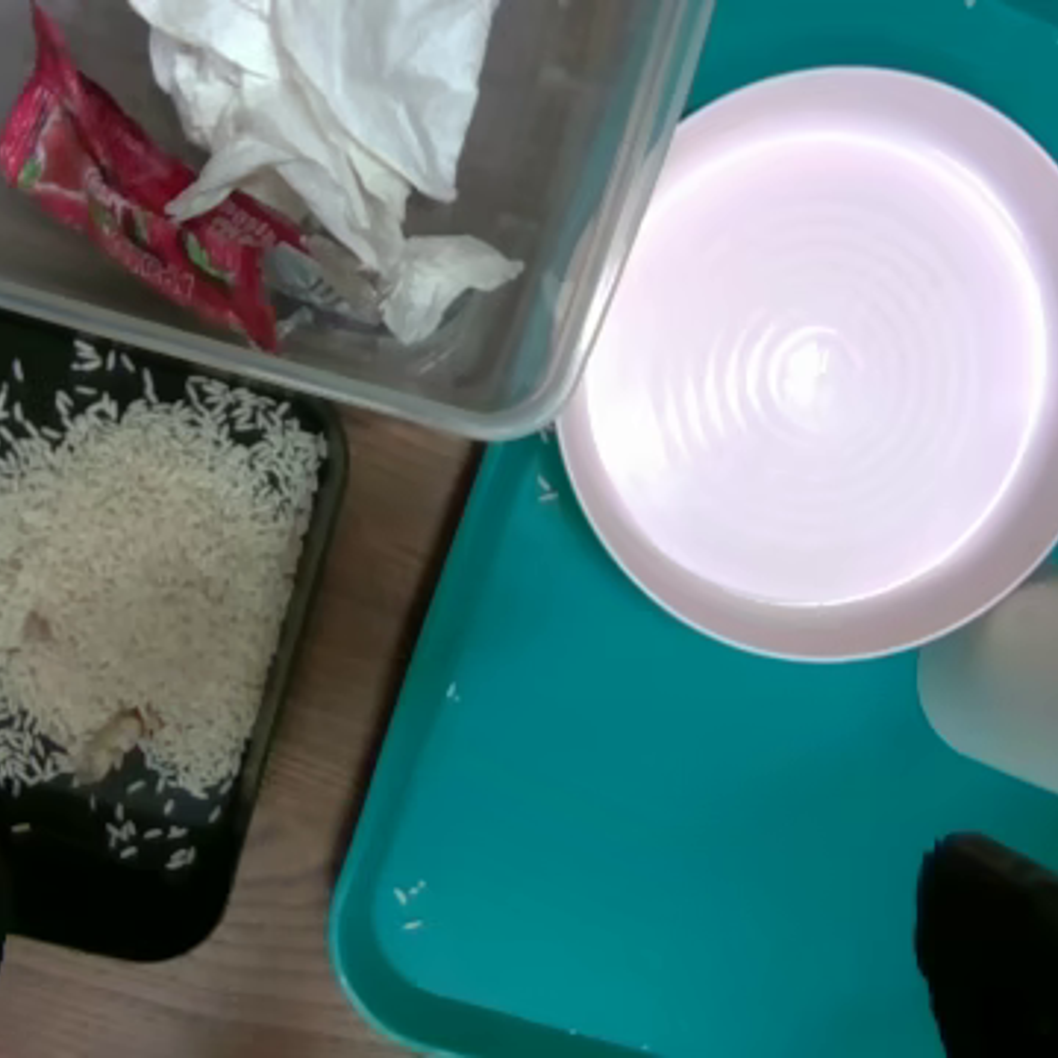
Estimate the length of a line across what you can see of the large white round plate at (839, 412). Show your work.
True span ~ 18.8 cm
Opposite edges: (748, 646), (968, 98)
Span in pixels = sqrt((968 - 748)**2 + (646 - 98)**2) = 591 px
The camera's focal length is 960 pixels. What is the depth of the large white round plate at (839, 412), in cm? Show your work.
Distance = focal length * true span / span in pixels = 960 * 18.8 / 591 = 30.5 cm
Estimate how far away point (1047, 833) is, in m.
0.35
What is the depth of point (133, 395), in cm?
30.5
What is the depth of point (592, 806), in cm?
33.5
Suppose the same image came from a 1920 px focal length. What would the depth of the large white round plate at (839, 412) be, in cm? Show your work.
Distance = focal length * true span / span in pixels = 1920 * 18.8 / 591 = 61.1 cm
